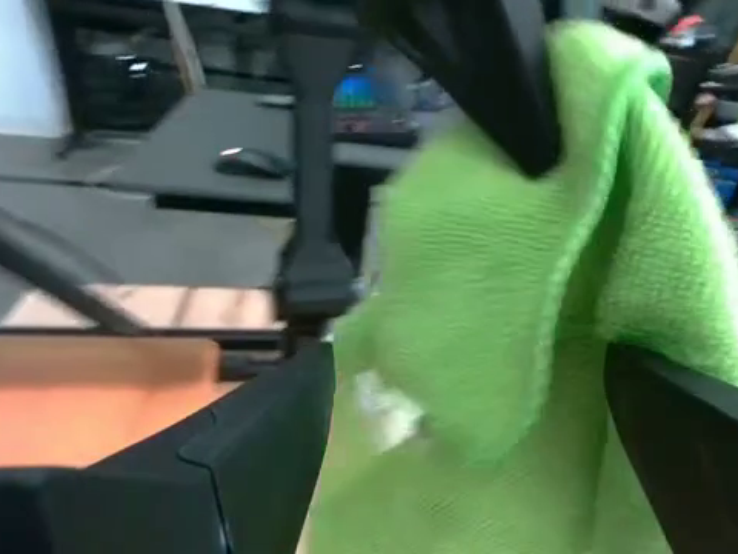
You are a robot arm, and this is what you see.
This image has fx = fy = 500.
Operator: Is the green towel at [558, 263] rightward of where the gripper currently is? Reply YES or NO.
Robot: YES
